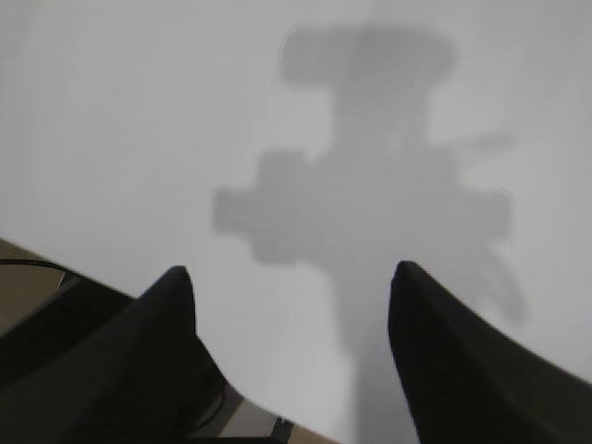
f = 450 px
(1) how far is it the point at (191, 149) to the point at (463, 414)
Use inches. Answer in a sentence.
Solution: The 3D distance between the point at (191, 149) and the point at (463, 414) comes to 7.6 inches.
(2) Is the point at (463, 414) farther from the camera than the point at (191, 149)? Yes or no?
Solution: no
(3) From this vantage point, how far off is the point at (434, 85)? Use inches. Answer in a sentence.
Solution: Looking through the camera, the point at (434, 85) is about 8.8 inches away.
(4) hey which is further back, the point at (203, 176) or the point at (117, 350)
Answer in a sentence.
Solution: Of the two, the point at (203, 176) and the point at (117, 350), the farther is the point at (203, 176).
